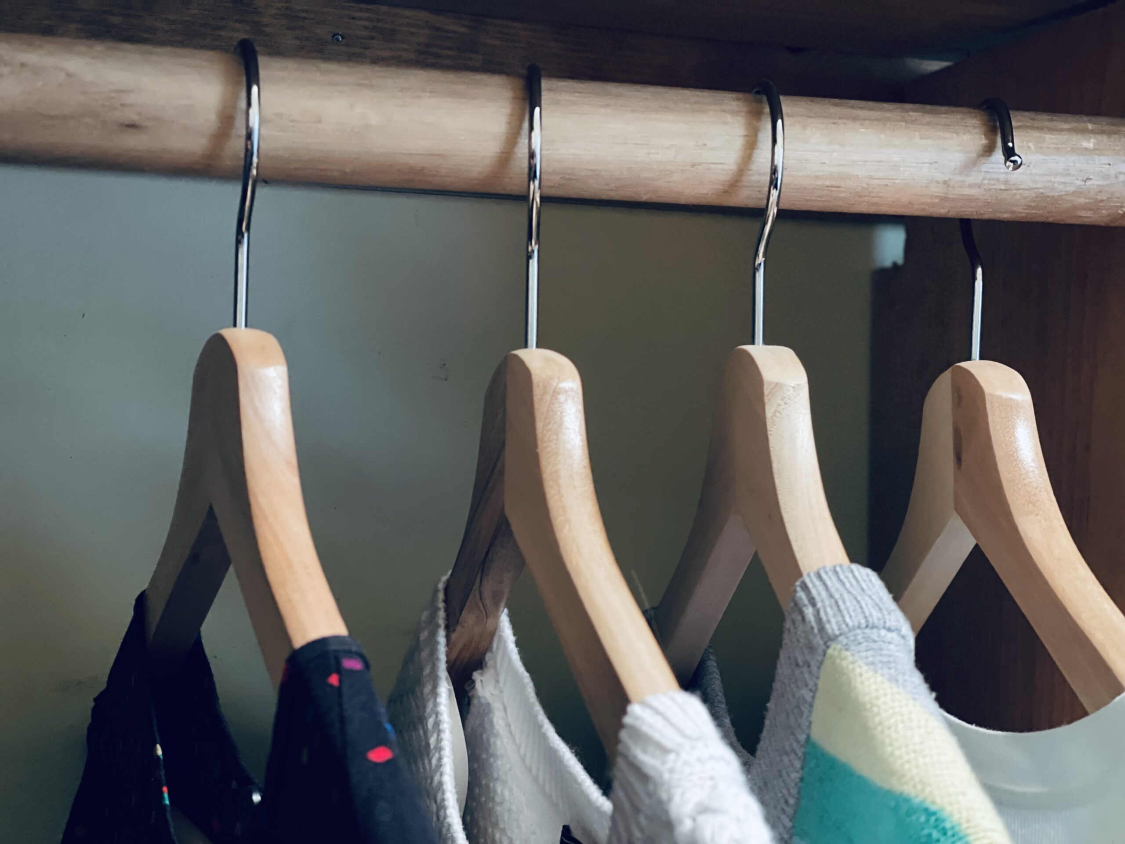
distance camera the wooden clothes hanger at (547, 521)
I need it in centimeters. Answer: 41.4 cm.
Quick one: pixel (926, 535) nearer the lens than pixel (185, 106)? Reply YES or NO. Answer: NO.
Looking at this photo, what's the depth of pixel (56, 139)? I need it in centimeters. Answer: 41.0 cm.
